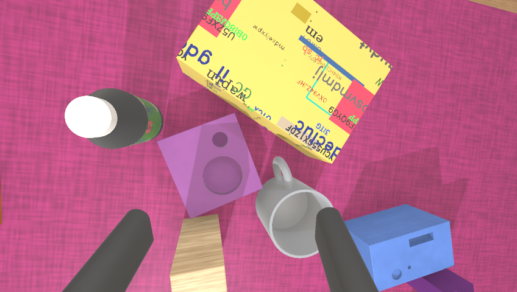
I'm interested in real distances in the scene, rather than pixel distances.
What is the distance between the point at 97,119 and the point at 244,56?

15.7 cm

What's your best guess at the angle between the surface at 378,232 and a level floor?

90 deg

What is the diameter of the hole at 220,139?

1.9 cm

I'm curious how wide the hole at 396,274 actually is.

1.5 cm

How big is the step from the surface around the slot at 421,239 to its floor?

1.0 cm

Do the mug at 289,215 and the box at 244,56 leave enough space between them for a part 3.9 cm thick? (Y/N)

N

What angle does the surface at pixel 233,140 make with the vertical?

90 deg

